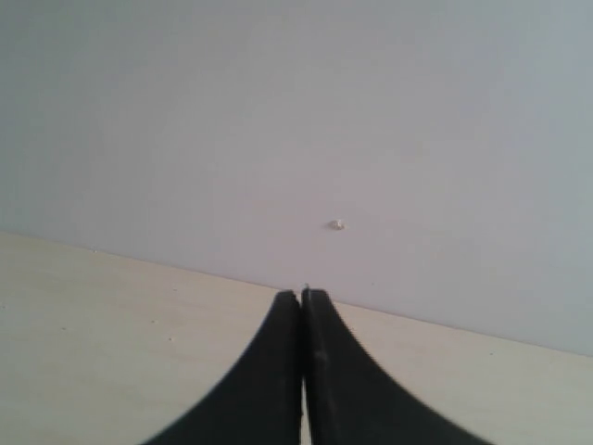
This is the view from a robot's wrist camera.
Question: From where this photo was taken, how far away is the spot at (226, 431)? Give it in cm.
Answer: The estimated depth of the spot at (226, 431) from the camera is 6.1 centimeters.

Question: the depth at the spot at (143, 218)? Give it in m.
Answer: The spot at (143, 218) is at a depth of 0.649 meters.

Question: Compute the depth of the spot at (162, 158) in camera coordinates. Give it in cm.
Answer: In camera coordinates, the spot at (162, 158) has a depth of 61.8 centimeters.

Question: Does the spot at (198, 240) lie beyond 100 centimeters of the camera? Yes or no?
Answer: No.

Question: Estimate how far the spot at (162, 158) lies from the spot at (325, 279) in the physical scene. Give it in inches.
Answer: The distance from the spot at (325, 279) to the spot at (162, 158) is 11.5 inches.

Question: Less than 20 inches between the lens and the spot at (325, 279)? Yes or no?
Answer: No.

